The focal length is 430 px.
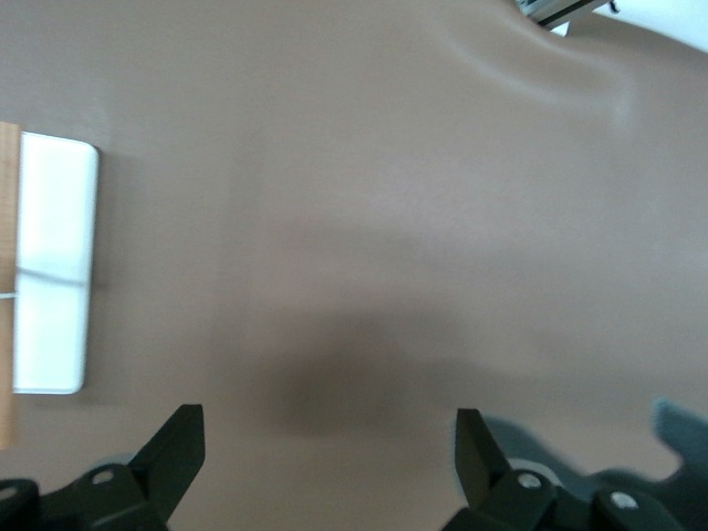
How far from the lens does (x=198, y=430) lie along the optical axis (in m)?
0.147

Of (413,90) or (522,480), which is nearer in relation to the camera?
(522,480)

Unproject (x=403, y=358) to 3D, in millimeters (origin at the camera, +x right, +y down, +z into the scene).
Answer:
(55, 107, 517)

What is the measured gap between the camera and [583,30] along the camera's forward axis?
507 mm

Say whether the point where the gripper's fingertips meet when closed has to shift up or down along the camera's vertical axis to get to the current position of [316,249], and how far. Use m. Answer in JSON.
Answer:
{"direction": "up", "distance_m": 0.085}

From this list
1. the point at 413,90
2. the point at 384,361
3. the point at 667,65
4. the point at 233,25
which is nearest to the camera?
the point at 233,25

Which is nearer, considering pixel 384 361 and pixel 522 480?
pixel 522 480

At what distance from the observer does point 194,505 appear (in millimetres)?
474

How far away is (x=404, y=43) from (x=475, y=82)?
0.304 ft

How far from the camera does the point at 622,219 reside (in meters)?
0.574

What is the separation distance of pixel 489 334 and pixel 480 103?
280 mm

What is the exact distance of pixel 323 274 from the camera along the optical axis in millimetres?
470

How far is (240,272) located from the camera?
0.445 meters

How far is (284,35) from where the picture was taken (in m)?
0.417

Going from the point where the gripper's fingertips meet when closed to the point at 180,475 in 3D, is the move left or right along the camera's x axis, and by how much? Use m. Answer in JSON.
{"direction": "left", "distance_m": 0.044}

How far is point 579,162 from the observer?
53.9 centimetres

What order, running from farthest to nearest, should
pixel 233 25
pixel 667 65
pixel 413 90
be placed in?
pixel 667 65 → pixel 413 90 → pixel 233 25

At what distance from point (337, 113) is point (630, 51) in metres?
0.388

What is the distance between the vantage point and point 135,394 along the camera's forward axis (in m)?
0.436

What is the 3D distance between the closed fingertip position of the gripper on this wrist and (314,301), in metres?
0.312

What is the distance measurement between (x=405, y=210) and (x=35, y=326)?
38.2 cm

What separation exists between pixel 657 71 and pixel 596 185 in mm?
165

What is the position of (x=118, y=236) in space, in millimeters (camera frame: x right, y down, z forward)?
(-227, -33, 406)

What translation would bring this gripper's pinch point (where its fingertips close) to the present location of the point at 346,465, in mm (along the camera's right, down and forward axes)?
(-3, 175, 356)

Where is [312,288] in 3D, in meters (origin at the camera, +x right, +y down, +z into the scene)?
(-0.049, 0.020, 0.470)

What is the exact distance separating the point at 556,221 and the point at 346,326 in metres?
0.300

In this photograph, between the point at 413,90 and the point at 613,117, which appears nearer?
the point at 413,90
